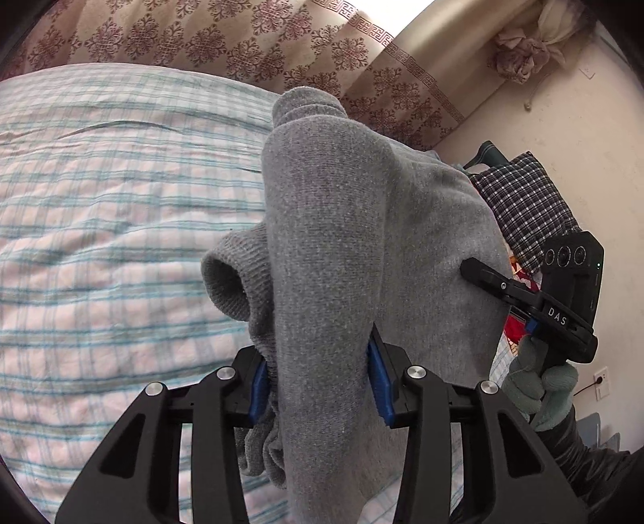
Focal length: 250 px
* **depth difference (the checked cushion at (523, 202) farther than the ribbed cuff at (230, 282)):** 531 millimetres.
* **sensor-to-spot at (203, 206) distance:** 236 millimetres.
* **distant one of the spot at (109, 213), the spot at (322, 70):** The spot at (322, 70).
* **farthest of the spot at (295, 471) and the spot at (486, 107):** The spot at (486, 107).
* **the checked cushion at (523, 202) → the ribbed cuff at (230, 282) length:** 966 millimetres.
* **nearer item, the spot at (519, 273) vs the spot at (326, 431):** The spot at (326, 431).
